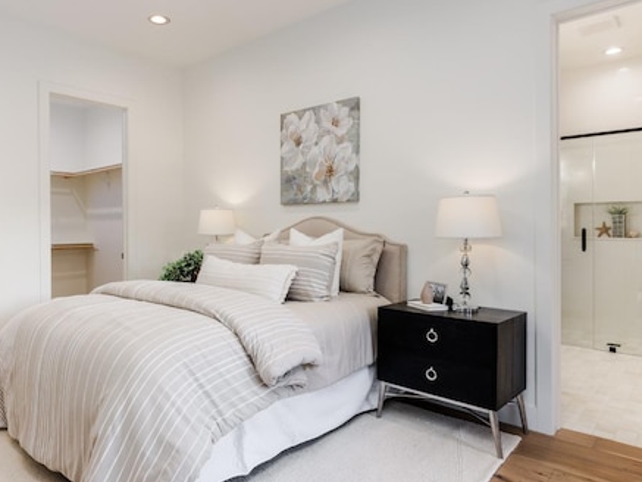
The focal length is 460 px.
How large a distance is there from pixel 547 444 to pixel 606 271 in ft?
9.20

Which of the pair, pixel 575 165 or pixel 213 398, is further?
pixel 575 165

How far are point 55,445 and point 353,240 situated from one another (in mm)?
2217

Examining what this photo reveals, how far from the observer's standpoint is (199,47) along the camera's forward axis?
4.34 m

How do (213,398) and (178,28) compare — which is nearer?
(213,398)

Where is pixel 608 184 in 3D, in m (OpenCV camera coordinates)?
(2.77, -0.55, 4.78)

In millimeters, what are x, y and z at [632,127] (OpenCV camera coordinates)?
(2912, -1074, 4672)

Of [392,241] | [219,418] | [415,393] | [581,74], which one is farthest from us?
[581,74]

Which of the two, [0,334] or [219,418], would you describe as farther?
[0,334]

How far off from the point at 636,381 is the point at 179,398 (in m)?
3.59

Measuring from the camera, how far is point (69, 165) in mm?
5675

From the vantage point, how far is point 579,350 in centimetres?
472

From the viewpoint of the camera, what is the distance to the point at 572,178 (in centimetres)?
497

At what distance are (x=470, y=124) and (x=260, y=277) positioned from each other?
162 centimetres

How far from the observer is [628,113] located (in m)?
4.71

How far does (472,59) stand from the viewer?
300 cm

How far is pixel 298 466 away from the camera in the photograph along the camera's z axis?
2.20 metres

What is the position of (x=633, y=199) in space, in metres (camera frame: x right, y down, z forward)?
(2.92, -0.39, 4.66)

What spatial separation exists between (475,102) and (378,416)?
2.01 metres

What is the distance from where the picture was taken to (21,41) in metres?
3.61

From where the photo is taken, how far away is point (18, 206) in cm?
360

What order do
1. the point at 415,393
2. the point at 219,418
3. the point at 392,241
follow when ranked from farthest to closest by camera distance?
the point at 392,241 → the point at 415,393 → the point at 219,418

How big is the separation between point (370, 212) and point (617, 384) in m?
2.22
